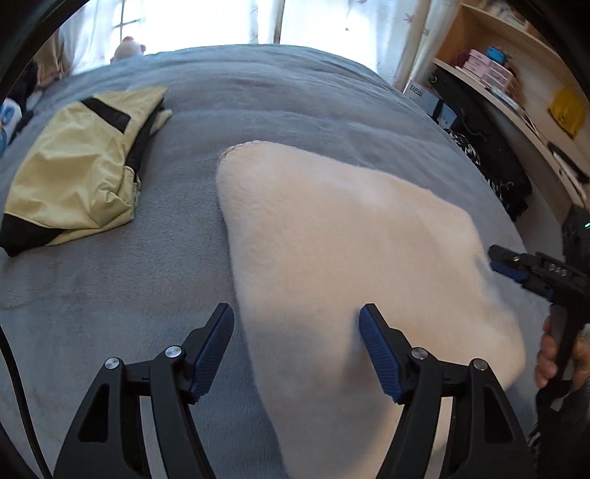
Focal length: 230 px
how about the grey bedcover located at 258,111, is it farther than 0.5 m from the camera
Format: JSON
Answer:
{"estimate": false}
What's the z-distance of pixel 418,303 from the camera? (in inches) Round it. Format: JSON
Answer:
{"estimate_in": 6}
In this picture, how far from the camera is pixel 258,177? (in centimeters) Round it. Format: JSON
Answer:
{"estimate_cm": 17}
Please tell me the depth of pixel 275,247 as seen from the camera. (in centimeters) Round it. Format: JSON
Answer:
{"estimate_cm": 14}
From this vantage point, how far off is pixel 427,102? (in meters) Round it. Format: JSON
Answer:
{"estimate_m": 0.86}
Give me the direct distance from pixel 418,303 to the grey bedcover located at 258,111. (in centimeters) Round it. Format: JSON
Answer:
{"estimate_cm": 38}
